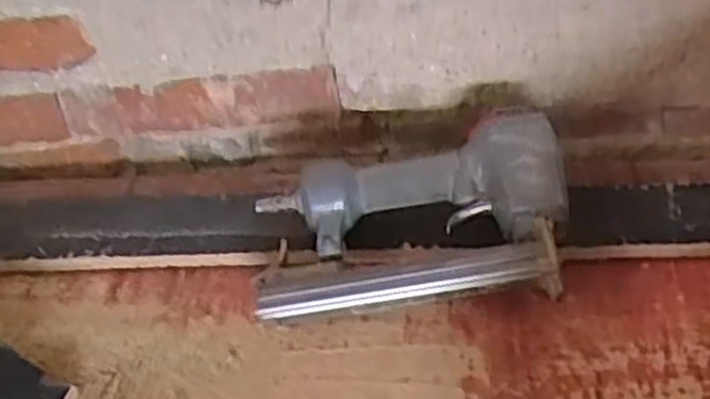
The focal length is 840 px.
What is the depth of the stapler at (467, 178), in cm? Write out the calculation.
Edges: (255, 211), (566, 186)
True size ≈ 23.1 cm
Size in pixels = √((566 − 255)² + (211 − 186)²) = 312 px
Distance from the camera = focal length × true size ÷ size in pixels = 840 × 23.1 ÷ 312 = 62.2 cm
